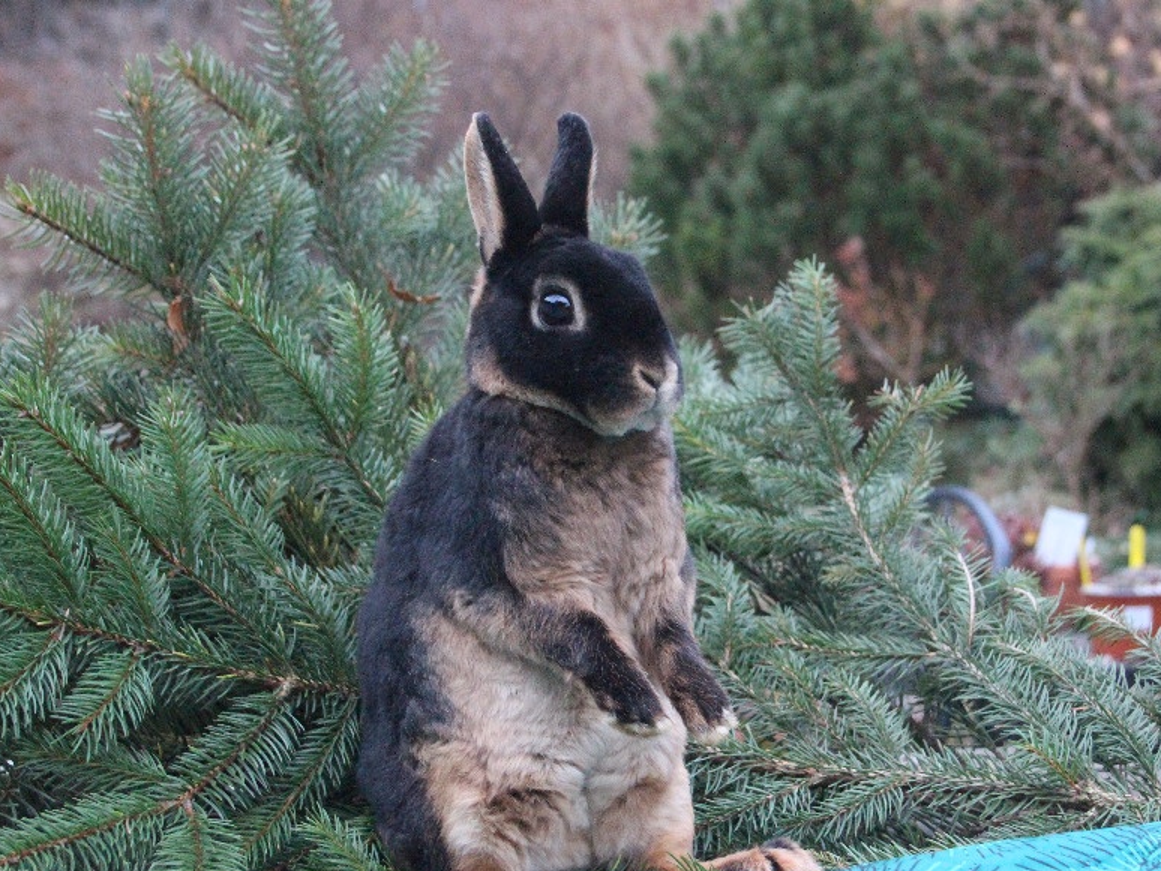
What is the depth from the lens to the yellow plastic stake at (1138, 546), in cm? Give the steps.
Edges: (1137, 523), (1136, 569)
Physical size parallel to the image plane ≈ 15.5 cm
Apparent size = √((1137 − 1136)² + (569 − 523)²) = 46 px
Focal length ≈ 1340 px
Distance from the camera = focal length × physical size / apparent size = 1340 × 15.5 / 46 = 451.5 cm
